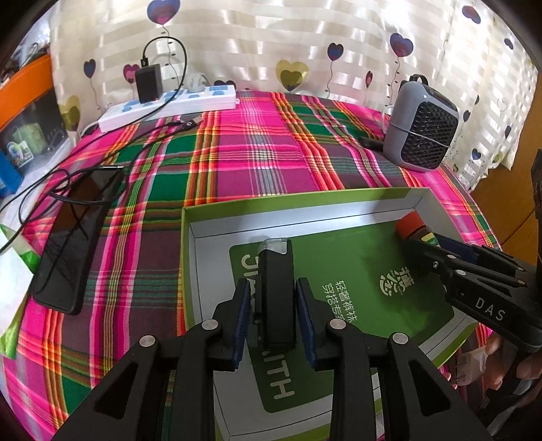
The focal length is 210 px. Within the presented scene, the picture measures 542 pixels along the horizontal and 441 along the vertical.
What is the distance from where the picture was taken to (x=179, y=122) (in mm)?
258

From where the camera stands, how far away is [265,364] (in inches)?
4.14

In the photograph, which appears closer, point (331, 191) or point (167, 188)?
point (331, 191)

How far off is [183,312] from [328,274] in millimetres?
104

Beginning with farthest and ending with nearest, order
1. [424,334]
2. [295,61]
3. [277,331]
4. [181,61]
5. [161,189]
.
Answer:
[295,61], [181,61], [161,189], [424,334], [277,331]

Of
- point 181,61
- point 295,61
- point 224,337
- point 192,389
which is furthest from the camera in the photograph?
point 295,61

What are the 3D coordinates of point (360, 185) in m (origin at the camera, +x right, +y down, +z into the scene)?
(0.101, -0.050, 0.215)

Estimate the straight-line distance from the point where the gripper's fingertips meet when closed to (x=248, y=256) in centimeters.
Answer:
2.7

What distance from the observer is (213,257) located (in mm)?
144

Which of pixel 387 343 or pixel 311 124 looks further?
pixel 311 124

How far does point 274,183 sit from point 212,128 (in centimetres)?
13.6

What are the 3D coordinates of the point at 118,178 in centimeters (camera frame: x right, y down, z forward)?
(-16.1, -5.4, 17.2)

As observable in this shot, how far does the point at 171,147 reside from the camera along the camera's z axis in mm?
221

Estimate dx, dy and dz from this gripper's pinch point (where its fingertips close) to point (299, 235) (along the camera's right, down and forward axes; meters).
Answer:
(0.023, -0.031, 0.031)

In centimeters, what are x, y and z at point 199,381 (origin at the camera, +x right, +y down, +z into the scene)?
(-2.1, 4.5, 4.8)

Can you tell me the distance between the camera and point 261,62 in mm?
317

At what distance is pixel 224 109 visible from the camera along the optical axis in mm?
294

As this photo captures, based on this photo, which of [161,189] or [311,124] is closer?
[161,189]

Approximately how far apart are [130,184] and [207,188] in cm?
9.0

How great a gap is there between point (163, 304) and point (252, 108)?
0.318 meters

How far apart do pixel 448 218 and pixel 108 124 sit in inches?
19.55

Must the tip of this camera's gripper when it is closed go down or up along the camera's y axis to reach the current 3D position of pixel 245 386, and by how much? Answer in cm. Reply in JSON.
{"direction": "down", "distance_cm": 5.6}

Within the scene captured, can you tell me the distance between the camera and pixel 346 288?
14.0 cm

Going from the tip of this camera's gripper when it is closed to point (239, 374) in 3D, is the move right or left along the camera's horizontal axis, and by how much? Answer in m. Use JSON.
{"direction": "left", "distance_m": 0.018}

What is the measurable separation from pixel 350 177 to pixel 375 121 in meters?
0.264

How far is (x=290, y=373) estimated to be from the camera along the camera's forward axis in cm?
10.3

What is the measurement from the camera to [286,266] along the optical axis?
0.385ft
